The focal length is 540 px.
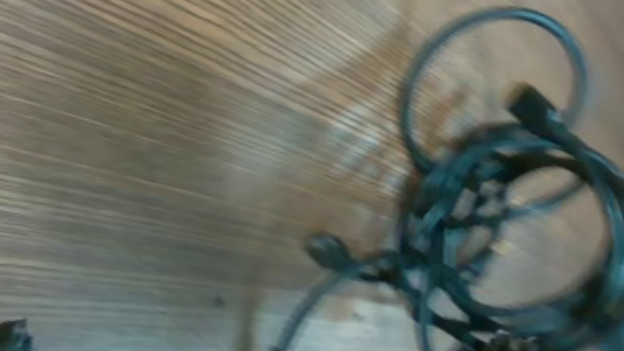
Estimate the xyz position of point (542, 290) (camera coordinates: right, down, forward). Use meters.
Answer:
(0.189, 0.095, 0.457)

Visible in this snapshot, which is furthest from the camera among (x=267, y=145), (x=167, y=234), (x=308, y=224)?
(x=308, y=224)

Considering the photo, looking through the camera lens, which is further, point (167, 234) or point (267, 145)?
point (267, 145)

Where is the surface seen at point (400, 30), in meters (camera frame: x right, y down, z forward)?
(0.042, -0.070, 0.259)

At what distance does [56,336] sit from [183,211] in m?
0.062

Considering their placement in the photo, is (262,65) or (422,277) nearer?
(262,65)

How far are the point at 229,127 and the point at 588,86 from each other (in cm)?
32.3

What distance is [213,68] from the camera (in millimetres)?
195

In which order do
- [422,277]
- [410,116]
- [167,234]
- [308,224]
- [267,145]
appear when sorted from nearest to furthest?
[167,234], [267,145], [308,224], [410,116], [422,277]

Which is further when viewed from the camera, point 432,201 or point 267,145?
point 432,201

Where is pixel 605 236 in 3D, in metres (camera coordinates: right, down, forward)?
(0.275, 0.057, 0.523)

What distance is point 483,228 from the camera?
351 millimetres

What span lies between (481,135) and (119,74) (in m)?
0.218

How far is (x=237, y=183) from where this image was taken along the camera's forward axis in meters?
0.216

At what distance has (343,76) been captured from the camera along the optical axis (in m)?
0.241

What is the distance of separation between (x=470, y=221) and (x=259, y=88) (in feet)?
0.556

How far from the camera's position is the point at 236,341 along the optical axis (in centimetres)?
23.7

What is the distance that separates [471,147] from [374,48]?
91 mm

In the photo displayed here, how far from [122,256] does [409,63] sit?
165mm

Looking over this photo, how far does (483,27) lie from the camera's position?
0.304m

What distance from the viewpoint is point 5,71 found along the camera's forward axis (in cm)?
14.8

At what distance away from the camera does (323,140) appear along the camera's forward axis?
0.243m

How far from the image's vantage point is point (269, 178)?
0.227m
